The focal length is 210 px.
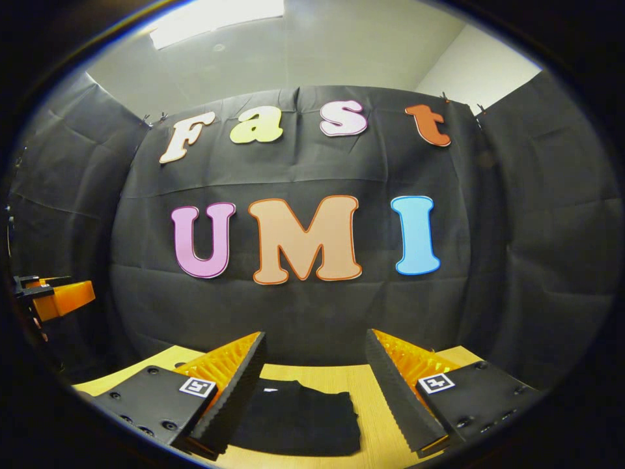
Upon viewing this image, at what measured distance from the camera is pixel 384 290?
2.044 feet

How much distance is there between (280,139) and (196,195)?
407 mm

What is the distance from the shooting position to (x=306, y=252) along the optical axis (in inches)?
25.66

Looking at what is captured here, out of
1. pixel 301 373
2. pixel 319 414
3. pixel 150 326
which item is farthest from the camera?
pixel 150 326

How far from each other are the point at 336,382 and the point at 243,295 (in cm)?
43.2

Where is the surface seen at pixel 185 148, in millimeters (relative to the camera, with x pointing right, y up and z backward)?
(-580, 475, -801)

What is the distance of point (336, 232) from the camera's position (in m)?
0.657

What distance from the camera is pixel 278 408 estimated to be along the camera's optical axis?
34.0 cm

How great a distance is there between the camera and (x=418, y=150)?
0.735m

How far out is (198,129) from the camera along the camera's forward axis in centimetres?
82.8

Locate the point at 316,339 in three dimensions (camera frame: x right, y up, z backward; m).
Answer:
(0.015, -0.372, -0.607)

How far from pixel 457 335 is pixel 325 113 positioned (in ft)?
3.742

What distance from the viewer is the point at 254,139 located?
78.6 cm

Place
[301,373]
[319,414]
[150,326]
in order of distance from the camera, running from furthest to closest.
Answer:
[150,326] > [301,373] > [319,414]

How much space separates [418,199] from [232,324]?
80.1cm

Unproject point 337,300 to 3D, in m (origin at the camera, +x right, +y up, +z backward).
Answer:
(0.078, -0.227, -0.626)

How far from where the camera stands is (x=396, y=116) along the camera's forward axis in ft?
2.571

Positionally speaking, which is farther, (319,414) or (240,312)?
(240,312)

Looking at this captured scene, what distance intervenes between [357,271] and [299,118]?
74.1cm

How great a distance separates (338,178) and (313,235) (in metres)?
0.239

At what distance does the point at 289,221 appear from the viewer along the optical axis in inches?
26.32

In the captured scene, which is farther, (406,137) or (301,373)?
(406,137)

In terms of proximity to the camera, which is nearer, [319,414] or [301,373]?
[319,414]
